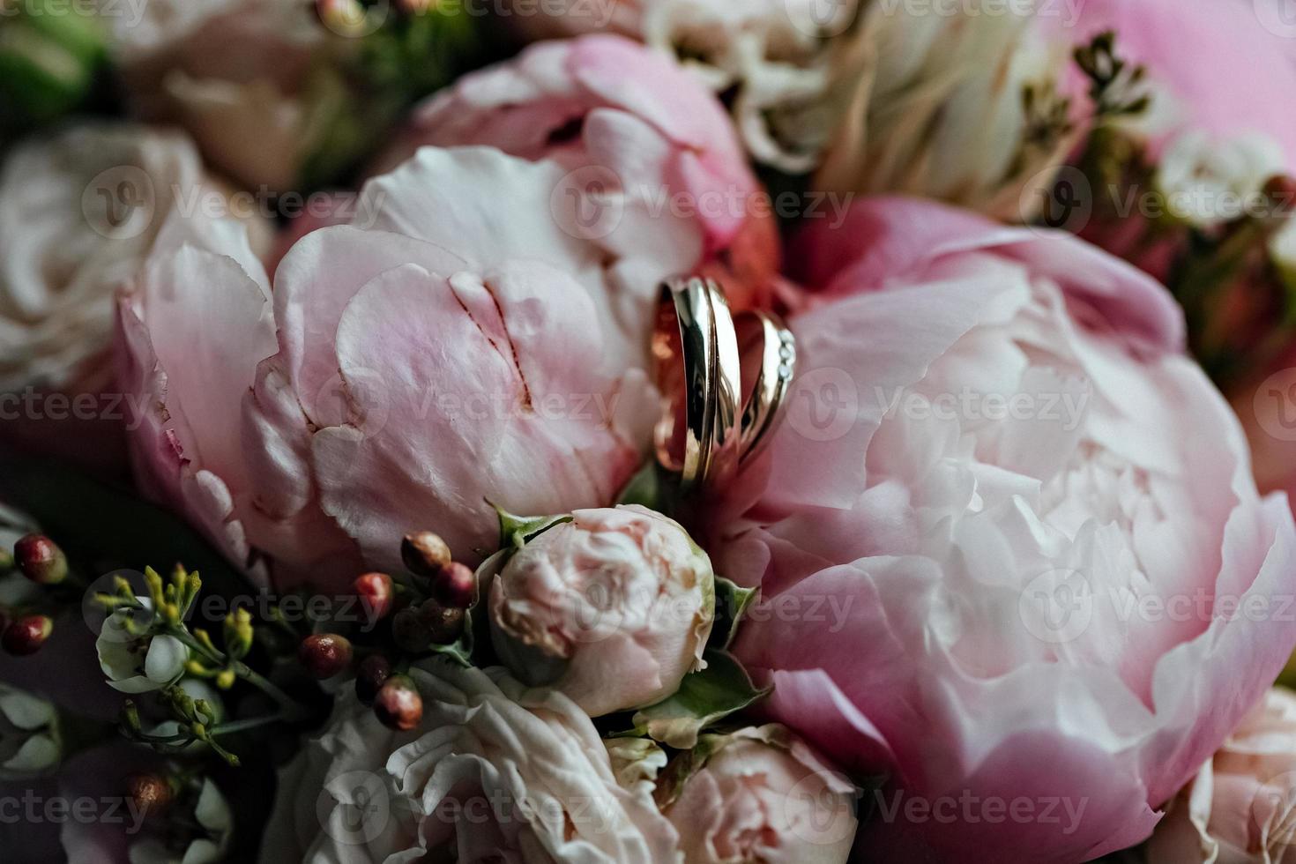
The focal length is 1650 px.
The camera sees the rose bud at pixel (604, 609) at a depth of 15.9 cm.
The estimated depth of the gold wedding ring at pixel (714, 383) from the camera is 17.6 cm.
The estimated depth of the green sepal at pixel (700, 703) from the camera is 17.1 cm.
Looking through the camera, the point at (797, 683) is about 16.6 cm away.
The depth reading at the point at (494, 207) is 18.4 cm.
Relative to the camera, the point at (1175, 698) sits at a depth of 16.3 cm.
